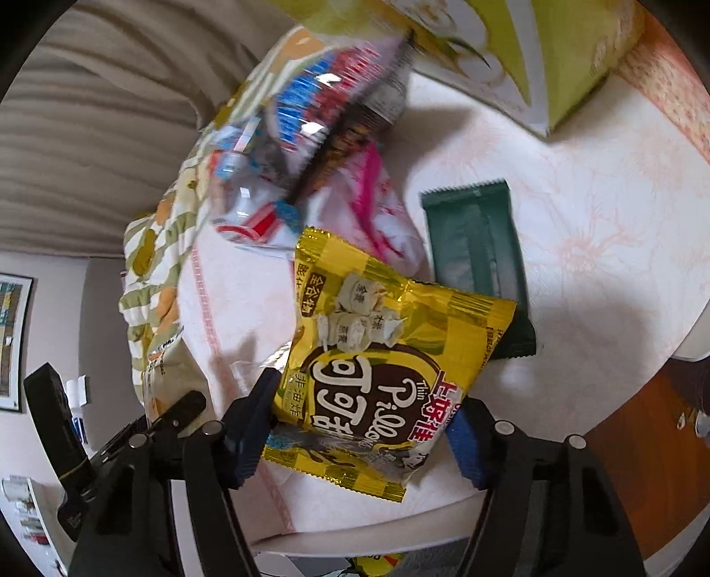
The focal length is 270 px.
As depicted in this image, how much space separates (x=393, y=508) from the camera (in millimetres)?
148

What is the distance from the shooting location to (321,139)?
0.13m

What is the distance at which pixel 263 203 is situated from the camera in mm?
188

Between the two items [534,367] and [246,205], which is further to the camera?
[246,205]

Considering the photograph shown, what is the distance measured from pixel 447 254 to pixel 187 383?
20.6cm

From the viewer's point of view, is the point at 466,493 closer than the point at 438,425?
No

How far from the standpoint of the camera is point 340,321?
0.09 meters

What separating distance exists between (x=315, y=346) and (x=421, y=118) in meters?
0.18

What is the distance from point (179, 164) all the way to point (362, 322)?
1.61 meters

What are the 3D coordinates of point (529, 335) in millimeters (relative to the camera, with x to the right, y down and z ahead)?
(86, 16, 115)

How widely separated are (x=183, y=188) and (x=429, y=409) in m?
1.17

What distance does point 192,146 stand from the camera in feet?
3.56

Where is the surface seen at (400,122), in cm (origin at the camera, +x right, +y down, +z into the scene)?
(3.4, -14.0, 17.5)

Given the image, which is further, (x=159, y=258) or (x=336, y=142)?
(x=159, y=258)

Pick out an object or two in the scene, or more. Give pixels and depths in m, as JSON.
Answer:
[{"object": "yellow cocoa bag", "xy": [382, 364], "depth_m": 0.085}]

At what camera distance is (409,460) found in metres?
0.10

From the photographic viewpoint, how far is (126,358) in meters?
0.93

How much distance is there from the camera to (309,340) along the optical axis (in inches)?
3.53
